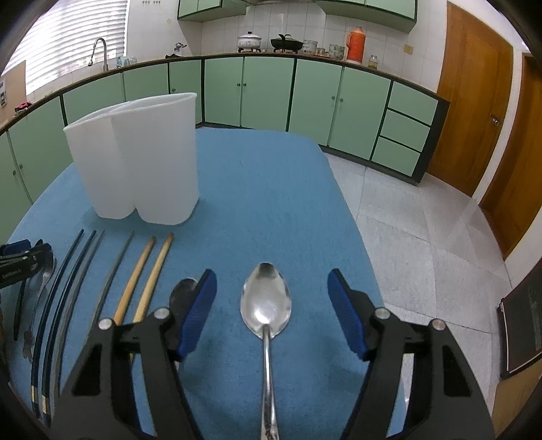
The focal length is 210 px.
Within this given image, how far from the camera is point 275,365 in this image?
0.371 feet

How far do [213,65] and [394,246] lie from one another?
2018mm

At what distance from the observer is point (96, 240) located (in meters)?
0.17

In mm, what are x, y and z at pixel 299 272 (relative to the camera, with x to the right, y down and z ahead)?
(22, 43, 171)

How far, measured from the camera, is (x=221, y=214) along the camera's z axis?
215 millimetres

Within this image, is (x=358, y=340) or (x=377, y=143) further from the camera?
(x=377, y=143)

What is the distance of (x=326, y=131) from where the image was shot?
1.48m

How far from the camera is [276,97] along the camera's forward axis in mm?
1467

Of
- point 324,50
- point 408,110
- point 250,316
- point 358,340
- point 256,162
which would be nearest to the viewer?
point 358,340

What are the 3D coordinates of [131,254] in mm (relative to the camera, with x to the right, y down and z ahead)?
(-134, 31, 163)

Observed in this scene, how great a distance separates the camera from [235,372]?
107 mm

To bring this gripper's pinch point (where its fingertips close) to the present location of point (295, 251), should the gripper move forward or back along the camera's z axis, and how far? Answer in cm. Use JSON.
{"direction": "forward", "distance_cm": 5.9}

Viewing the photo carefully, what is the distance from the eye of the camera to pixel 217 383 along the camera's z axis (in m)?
0.10

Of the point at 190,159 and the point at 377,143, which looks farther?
the point at 377,143

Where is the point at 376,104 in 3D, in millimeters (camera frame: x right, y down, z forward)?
(736, -830, 1169)

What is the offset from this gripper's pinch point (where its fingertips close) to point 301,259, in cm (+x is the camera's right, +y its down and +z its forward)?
(2.4, -0.3, 5.2)

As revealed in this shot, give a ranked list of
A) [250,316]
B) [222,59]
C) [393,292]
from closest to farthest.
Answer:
1. [250,316]
2. [393,292]
3. [222,59]

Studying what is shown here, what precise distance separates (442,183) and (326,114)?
1.41 m

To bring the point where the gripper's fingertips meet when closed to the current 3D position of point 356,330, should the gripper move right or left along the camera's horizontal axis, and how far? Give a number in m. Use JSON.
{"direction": "right", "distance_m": 0.031}

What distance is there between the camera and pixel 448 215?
1172 millimetres

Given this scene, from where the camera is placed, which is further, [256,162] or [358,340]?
[256,162]

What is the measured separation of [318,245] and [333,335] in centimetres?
8.8

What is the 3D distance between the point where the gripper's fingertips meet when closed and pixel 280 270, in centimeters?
4.2

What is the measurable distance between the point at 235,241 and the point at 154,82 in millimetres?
1707

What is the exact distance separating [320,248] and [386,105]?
4.844ft

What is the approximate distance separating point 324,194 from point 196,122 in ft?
6.60

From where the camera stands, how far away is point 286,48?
1.33 metres
